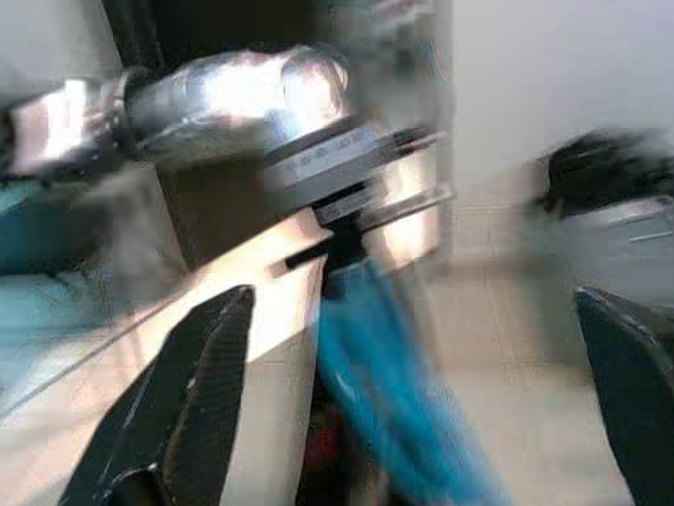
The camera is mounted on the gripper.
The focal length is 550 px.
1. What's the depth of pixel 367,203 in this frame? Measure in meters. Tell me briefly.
Pixel 367,203 is at a depth of 0.314 meters.
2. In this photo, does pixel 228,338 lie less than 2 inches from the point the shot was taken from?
No
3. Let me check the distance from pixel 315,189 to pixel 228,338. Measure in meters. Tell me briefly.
The straight-line distance between pixel 315,189 and pixel 228,338 is 0.217 meters.
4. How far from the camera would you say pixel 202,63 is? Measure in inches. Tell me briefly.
The camera is separated from pixel 202,63 by 13.9 inches.
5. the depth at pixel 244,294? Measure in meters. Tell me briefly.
Pixel 244,294 sits 0.111 meters from the camera.
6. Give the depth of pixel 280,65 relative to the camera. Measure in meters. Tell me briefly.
From the lens, pixel 280,65 is about 0.342 meters away.
